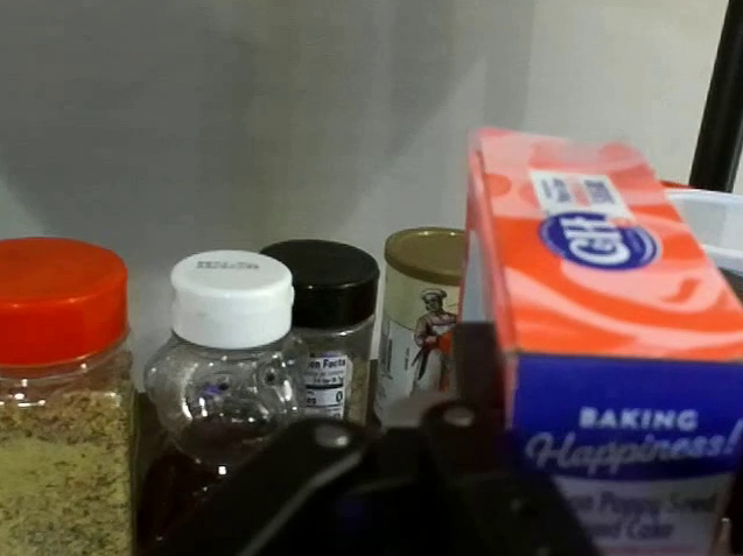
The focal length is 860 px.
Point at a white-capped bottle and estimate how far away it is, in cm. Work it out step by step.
Pixel: (233, 365)
Endpoints: (143, 395), (303, 402)
Apparent span = sqrt((303 - 143)^2 + (402 - 395)^2) = 160 px
Physical span: about 5.3 cm
Depth = focal length * physical span / apparent span = 860 * 5.3 / 160 = 28.5 cm
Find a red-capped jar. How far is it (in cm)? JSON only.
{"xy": [30, 461], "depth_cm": 25.8}
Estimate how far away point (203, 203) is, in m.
0.578
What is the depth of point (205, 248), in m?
0.591
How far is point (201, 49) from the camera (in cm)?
53.8
